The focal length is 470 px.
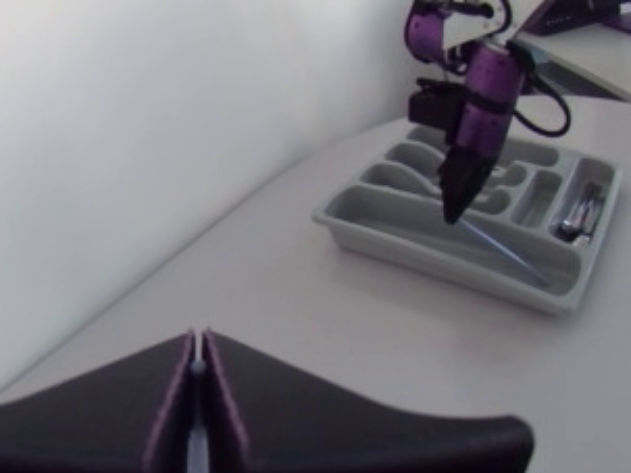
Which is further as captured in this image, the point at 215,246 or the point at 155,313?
the point at 215,246

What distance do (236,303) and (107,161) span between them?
0.292m

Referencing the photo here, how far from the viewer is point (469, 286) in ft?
1.671

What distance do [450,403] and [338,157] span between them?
22.24 inches

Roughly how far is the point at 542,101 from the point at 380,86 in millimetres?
428

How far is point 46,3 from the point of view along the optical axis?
527 millimetres

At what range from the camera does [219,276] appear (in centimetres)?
67.1

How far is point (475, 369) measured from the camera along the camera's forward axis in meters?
0.428

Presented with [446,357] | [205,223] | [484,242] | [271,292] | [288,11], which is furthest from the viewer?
[288,11]

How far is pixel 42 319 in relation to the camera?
24.15 inches

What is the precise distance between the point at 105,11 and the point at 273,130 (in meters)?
0.395

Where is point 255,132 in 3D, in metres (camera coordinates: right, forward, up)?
(-0.109, 0.859, 0.194)

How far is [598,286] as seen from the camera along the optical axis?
0.454m

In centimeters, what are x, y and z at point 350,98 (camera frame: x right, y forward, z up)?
(8.9, 104.8, 30.9)

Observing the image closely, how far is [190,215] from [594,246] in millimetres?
620

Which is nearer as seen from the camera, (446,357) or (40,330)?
(446,357)

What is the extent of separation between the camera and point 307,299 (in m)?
0.582

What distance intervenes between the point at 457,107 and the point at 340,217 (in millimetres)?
266

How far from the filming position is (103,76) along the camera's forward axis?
2.035ft

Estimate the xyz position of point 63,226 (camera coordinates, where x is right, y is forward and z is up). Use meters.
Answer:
(-0.364, 0.616, 0.014)

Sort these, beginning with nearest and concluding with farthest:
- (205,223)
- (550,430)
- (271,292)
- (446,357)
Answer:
(550,430)
(446,357)
(271,292)
(205,223)

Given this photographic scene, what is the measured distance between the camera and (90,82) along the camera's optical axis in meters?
0.607

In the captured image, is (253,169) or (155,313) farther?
(253,169)
